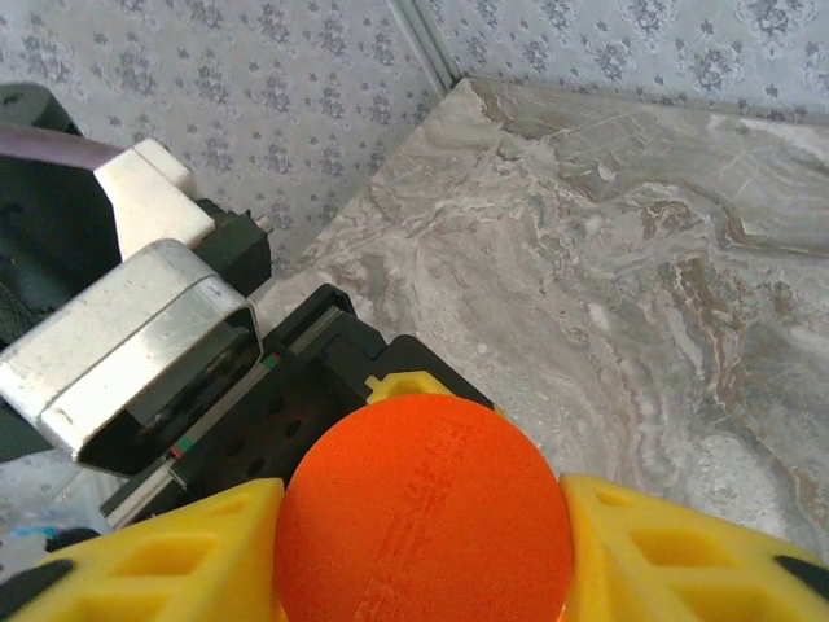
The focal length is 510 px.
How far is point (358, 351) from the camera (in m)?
0.158
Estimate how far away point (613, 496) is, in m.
0.081
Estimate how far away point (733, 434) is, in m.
0.358
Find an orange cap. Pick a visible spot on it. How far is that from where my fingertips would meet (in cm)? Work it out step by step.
Where the fingertips would meet: at (422, 503), depth ≈ 9.3 cm
Orange cap: at (424, 511), depth ≈ 8.2 cm
Ahead = object depth - fingertip depth = 8.2 - 9.3 = -1.1 cm
Right of the fingertips ≈ 0.0 cm
Down from the fingertips ≈ -0.3 cm
Distance = √(ahead² + right² + down²) = √((-1.1)² + 0.0² + (-0.3)²) = 1.1 cm
